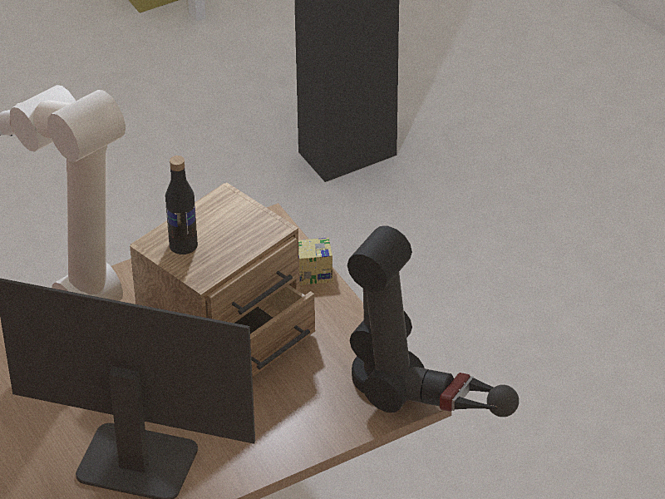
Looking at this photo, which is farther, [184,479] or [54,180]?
[54,180]

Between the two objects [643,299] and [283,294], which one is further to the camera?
[643,299]

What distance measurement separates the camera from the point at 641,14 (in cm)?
677.6

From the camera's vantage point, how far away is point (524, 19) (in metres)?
6.802

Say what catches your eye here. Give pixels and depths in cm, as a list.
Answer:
- monitor [130, 379]: 403.4 cm

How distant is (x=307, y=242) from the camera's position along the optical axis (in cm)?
462.5

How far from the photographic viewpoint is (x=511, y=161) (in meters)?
6.258

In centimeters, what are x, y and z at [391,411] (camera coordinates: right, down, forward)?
(12.4, 33.7, 431.3)

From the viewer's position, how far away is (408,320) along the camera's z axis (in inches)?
170.49

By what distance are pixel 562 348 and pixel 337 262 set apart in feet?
2.326

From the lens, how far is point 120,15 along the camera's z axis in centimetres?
683.9

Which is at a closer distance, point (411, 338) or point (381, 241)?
point (381, 241)

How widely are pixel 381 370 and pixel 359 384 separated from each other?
4.11 inches

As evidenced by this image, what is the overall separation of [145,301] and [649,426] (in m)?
1.643

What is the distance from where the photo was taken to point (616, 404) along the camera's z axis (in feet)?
18.050

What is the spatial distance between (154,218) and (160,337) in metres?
2.134

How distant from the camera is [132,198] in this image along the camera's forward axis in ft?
20.166

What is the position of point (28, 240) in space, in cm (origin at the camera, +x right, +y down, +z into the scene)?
(-88.3, -2.5, 601.0)
